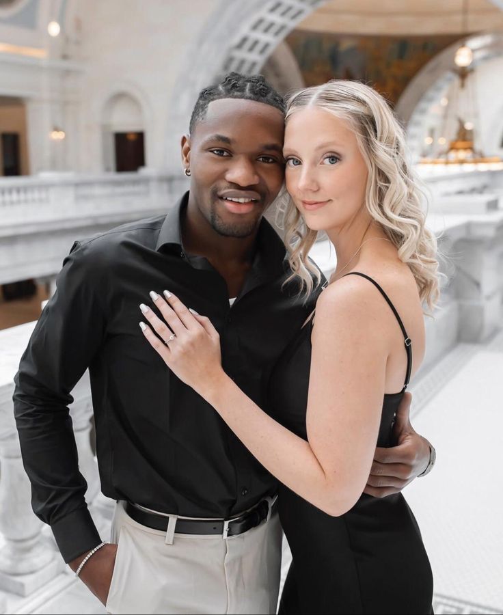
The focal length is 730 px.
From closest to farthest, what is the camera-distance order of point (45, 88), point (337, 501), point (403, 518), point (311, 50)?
point (337, 501), point (403, 518), point (45, 88), point (311, 50)

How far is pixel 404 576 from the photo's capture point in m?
1.80

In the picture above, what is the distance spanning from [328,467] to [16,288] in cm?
1686

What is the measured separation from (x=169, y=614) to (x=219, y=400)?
0.63m

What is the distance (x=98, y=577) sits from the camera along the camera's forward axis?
1789mm

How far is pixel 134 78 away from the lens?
707 inches

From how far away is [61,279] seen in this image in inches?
66.6

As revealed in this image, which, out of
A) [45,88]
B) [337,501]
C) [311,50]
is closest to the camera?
[337,501]

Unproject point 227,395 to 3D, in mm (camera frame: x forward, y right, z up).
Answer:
(1591, -51, -192)

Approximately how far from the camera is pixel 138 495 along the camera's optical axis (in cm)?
179

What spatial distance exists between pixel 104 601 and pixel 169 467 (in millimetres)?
376

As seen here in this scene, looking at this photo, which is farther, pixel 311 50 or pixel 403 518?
pixel 311 50

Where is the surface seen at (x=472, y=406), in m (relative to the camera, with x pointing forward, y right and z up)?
(2.43, 0.74, -0.33)

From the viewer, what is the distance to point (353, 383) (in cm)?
149

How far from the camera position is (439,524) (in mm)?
2154

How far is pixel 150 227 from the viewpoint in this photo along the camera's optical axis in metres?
1.79

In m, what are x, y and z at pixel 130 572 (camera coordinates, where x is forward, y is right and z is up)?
(1.79, -0.30, -0.65)

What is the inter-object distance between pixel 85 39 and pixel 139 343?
18.3 meters

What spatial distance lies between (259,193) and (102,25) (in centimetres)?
1800

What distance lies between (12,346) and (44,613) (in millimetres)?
851

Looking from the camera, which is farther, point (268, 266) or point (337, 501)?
point (268, 266)

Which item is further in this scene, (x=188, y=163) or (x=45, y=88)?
(x=45, y=88)

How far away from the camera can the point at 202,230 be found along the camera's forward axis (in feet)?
6.08
